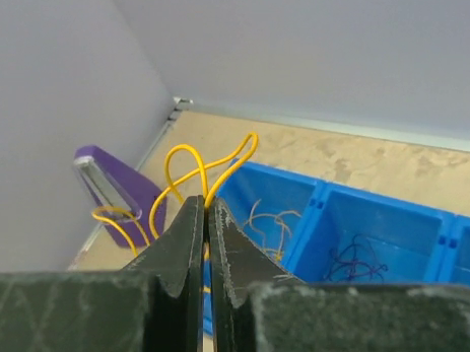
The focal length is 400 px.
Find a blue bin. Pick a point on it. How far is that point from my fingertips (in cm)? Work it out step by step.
Where the fingertips would meet: at (207, 205), depth ≈ 14.9 cm
Blue bin: at (398, 236), depth ≈ 52.7 cm
Forward = object depth - fingertip depth = 52.7 - 14.9 = 37.8 cm
Right of the fingertips ≈ 25.0 cm
Down from the fingertips ≈ 8.8 cm
Distance = sqrt(forward^2 + right^2 + down^2) = sqrt(37.8^2 + 25.0^2 + 8.8^2) = 46.2 cm
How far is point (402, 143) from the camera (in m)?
0.65
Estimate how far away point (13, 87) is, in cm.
66.6
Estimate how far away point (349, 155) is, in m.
0.68
